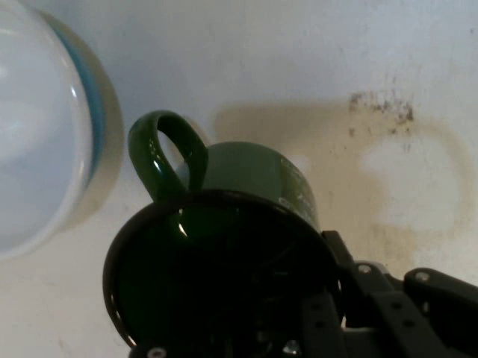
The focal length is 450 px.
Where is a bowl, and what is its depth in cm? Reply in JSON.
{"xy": [48, 152], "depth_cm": 27.9}
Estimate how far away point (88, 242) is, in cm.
29.7
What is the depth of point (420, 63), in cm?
23.5
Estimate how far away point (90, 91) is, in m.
0.26
